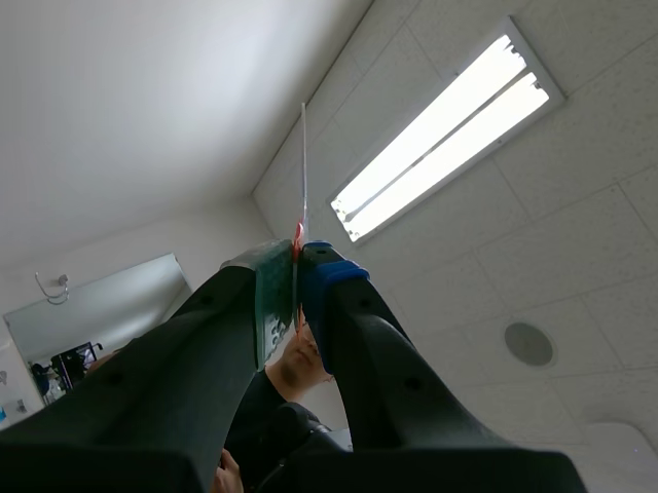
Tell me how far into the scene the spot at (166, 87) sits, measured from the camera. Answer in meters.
Approx. 1.46 m
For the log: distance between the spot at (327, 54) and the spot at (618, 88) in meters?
Approx. 1.14 m
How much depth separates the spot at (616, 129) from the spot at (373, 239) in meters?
Approx. 0.93 m
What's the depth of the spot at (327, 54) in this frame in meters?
Approx. 1.78 m
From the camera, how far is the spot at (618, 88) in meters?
Approx. 1.10 m
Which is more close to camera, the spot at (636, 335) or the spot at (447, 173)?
The spot at (636, 335)
